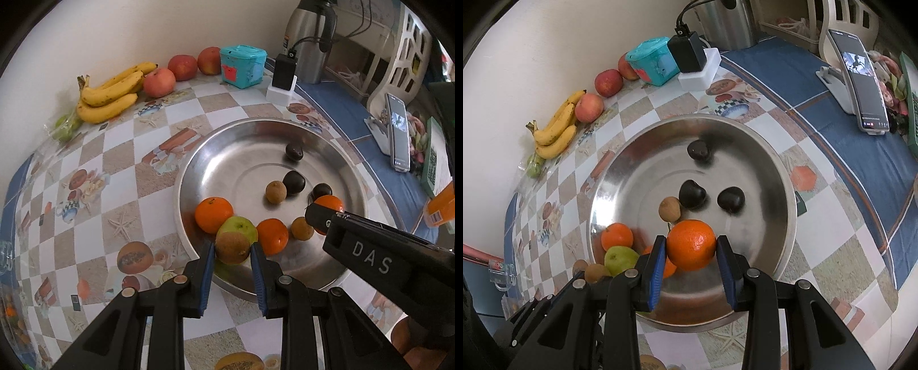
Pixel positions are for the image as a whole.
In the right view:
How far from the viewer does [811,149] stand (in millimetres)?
164

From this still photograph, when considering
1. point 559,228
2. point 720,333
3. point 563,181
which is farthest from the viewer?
point 563,181

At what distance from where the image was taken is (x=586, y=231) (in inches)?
7.65

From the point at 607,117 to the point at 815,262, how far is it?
1.393 feet

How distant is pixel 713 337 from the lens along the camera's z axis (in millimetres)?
135

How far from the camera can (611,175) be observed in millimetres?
218

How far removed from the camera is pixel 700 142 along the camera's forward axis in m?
0.195

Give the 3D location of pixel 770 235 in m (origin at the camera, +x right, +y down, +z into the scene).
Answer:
(0.075, 0.037, 0.146)

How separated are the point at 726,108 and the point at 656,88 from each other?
0.550ft

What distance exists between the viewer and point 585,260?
0.731 ft

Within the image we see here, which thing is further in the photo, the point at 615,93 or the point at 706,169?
the point at 615,93

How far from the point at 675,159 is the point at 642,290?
0.175 meters

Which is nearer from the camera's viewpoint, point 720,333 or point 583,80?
point 720,333

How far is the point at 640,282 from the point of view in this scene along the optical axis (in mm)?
75

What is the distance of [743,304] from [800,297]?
27 millimetres

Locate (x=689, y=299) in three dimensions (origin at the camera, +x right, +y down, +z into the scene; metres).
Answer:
(0.000, 0.107, 0.157)

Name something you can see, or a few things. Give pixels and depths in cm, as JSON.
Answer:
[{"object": "steel bowl", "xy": [611, 182], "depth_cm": 22.0}]

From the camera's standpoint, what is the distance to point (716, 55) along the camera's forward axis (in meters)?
0.249
